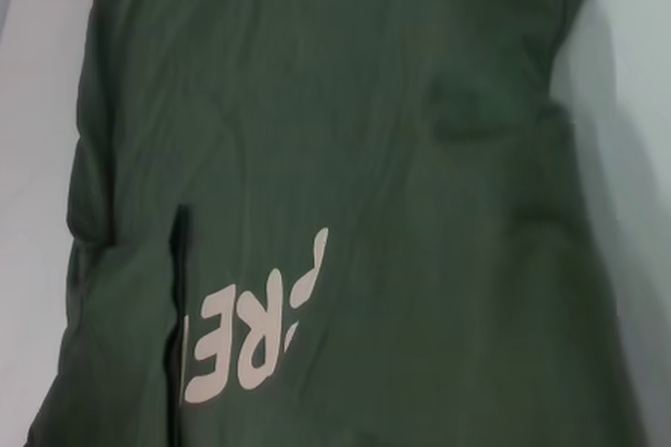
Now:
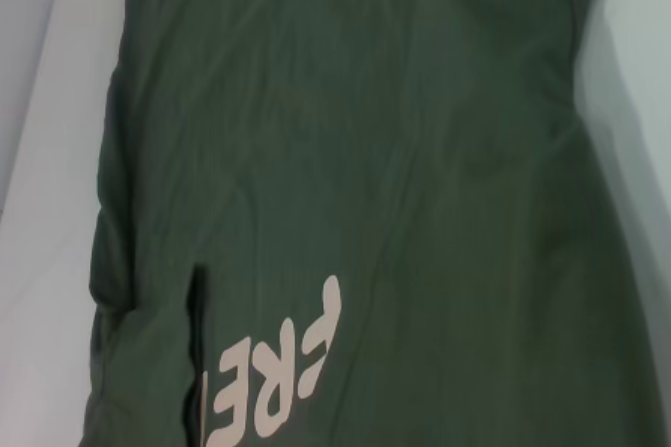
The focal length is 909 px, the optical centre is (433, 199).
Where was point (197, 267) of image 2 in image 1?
[181, 207]
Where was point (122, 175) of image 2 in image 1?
[103, 104]
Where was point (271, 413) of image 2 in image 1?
[255, 364]
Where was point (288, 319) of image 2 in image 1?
[275, 270]
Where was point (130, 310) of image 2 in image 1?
[109, 246]
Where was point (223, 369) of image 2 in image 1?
[205, 315]
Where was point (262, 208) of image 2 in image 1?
[250, 151]
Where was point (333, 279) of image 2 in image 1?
[325, 231]
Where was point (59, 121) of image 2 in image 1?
[37, 40]
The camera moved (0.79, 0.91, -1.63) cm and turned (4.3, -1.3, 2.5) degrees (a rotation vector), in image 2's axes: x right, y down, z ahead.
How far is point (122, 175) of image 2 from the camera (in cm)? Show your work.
In image 1: (103, 104)
Lens distortion: small
Without the rotation = (103, 104) rotated by (-4.3, 1.3, -2.5) degrees = (125, 187)
Parallax in y = 187 − 175 = 12 px
Pixels from centre = 187 − 199 = -12 px
Depth = (focal length × move down − pixels from centre × move ahead) / parallax = (909 × 0.91 − (-12) × (-1.63)) / 12 = (827.19 − 19.56) / 12 = 807.63 / 12 = 67.3 cm
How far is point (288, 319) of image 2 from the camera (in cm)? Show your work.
In image 1: (275, 270)
Lens distortion: small
Without the rotation = (275, 270) rotated by (-4.3, 1.3, -2.5) degrees = (300, 345)
Parallax in y = 345 − 319 = 26 px
Pixels from centre = 345 − 199 = 146 px
Depth = (focal length × move down − pixels from centre × move ahead) / parallax = (909 × 0.91 − 146 × (-1.63)) / 26 = (827.19 − (-237.98)) / 26 = 1065.17 / 26 = 41.0 cm
